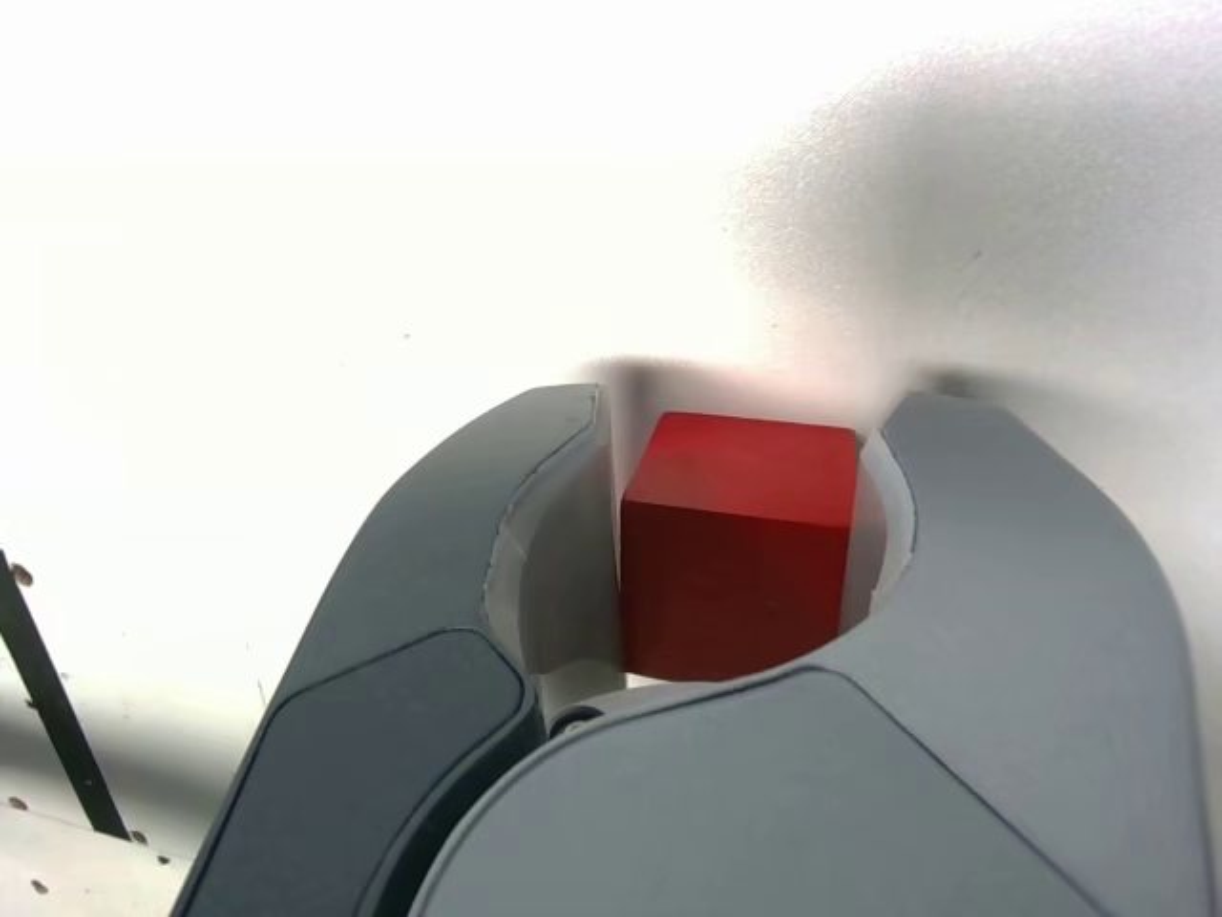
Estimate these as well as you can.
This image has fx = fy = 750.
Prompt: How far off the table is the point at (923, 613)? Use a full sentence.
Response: The point at (923, 613) is 8.8 cm above the table.

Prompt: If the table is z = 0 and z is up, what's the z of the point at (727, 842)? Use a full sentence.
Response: The point at (727, 842) is 11.3 cm above the table.

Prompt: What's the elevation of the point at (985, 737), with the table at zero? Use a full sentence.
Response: Relative to the table, the height of the point at (985, 737) is 10.1 cm.

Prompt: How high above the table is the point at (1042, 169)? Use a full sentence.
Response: The point at (1042, 169) is 0.0 cm above the table.

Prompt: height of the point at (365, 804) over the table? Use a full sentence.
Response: The point at (365, 804) is 11.3 cm above the table.

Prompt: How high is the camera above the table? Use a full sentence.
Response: The lens's height over the table is 14.8 cm.

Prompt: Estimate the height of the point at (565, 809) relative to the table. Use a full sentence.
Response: Measured up from the table, the point at (565, 809) is at 11.2 cm.

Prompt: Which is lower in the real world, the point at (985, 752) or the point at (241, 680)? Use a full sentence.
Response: Of the point at (985, 752) and the point at (241, 680), the point at (241, 680) is lower.

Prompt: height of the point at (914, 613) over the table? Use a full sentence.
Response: Relative to the table, the height of the point at (914, 613) is 8.9 cm.

